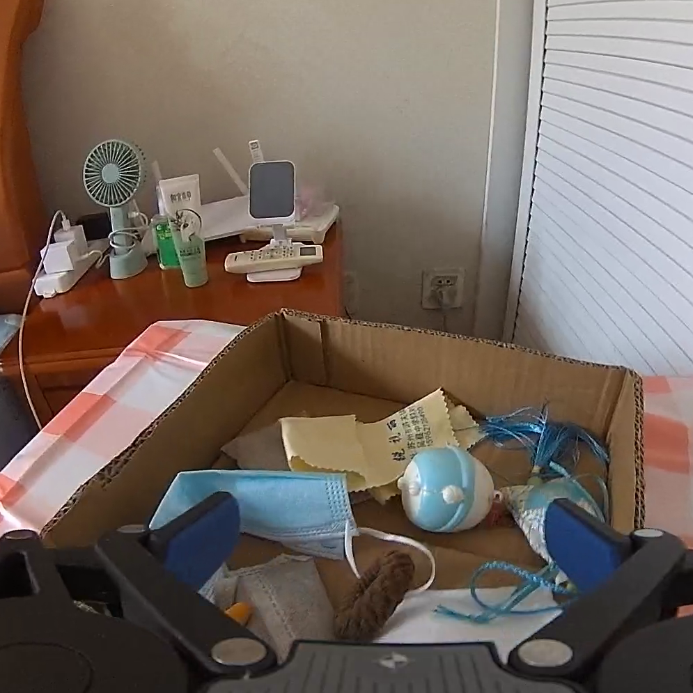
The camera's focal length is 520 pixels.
Input: Imagine looking back at the camera from the far side of the scene. Would the mask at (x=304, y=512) be on your left or right compared to the round blue toy? Format: JSON
Output: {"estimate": "right"}
Input: If this photo were mirrored horizontally, would the round blue toy appear to the left or right of the mask? Format: JSON
Output: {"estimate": "left"}
